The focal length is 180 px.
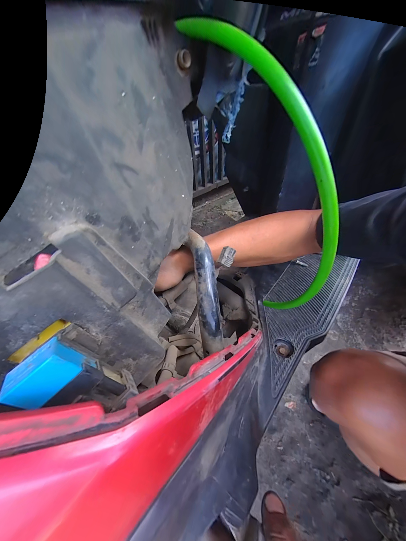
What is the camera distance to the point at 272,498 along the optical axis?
0.532 ft

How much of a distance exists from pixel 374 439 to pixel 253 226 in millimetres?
289

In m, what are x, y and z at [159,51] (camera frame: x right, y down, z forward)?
(-0.031, -0.157, 0.127)

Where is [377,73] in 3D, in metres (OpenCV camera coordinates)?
(0.264, -0.297, 0.267)

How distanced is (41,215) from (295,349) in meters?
0.346

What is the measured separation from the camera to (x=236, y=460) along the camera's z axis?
0.554 feet

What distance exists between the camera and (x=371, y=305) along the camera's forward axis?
60.8 cm

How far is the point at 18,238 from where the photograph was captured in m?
0.080

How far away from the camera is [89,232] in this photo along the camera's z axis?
0.099 meters

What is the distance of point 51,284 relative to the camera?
85 mm

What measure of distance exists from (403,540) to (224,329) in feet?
1.747

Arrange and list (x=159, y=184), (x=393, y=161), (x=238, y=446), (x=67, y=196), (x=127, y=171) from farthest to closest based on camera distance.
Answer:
(x=393, y=161)
(x=238, y=446)
(x=159, y=184)
(x=127, y=171)
(x=67, y=196)

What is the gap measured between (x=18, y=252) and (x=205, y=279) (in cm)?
15.3

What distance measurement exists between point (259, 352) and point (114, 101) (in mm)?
269

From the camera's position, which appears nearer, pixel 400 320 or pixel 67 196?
pixel 67 196

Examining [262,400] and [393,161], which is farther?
[393,161]

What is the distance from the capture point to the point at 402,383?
0.200m

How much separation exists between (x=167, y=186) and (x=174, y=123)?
55 millimetres

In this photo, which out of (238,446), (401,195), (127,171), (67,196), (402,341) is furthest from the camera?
(402,341)

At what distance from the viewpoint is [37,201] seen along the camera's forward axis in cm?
8.3

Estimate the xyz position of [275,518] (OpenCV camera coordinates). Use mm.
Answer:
(60, 205, 146)

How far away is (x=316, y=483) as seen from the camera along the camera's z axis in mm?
424

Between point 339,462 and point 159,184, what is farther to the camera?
point 339,462
